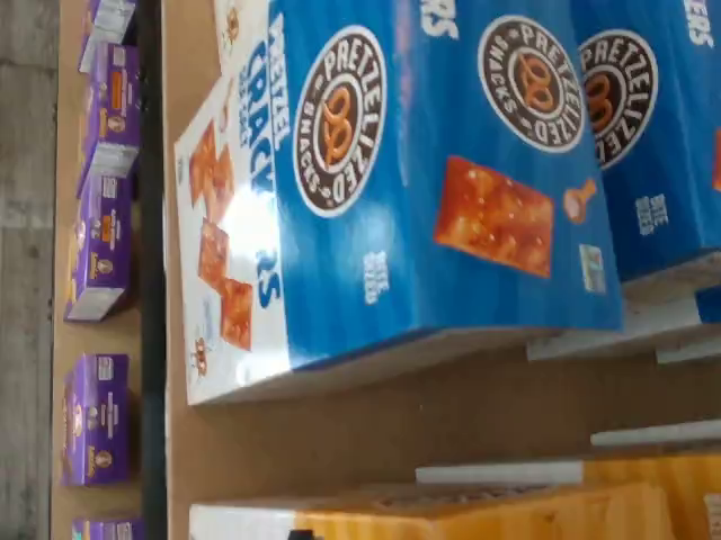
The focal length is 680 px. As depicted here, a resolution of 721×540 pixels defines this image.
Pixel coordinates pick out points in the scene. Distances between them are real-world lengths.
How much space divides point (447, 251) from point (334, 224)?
0.157ft

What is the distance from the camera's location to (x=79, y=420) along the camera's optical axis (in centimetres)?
75.1

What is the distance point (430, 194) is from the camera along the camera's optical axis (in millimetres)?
170

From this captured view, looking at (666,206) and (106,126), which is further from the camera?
(106,126)

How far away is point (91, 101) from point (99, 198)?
142mm

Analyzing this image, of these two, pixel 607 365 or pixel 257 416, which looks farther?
pixel 607 365

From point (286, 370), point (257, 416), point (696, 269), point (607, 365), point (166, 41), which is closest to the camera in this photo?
point (286, 370)

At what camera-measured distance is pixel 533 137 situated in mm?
187

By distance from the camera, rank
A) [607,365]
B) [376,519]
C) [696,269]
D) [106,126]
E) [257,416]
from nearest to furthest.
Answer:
[376,519] → [696,269] → [257,416] → [607,365] → [106,126]

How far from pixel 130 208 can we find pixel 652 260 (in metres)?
0.689

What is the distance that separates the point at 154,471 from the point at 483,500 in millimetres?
233

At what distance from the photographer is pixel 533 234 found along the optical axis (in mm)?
178

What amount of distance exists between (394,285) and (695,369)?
442 mm

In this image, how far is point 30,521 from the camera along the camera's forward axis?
3.002 feet

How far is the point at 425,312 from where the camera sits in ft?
0.533

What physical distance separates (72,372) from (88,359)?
0.092 metres

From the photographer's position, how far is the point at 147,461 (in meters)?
0.369

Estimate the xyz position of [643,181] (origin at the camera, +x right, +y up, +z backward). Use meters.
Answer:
(0.099, 0.036, -0.247)

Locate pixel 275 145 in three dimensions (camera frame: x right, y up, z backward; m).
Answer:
(-0.034, 0.049, -0.244)

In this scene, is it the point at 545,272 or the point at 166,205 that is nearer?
the point at 545,272

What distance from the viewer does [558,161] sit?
19.0cm

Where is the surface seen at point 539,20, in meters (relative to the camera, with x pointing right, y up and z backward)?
(0.050, 0.077, -0.201)

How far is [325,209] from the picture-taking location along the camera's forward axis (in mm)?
209
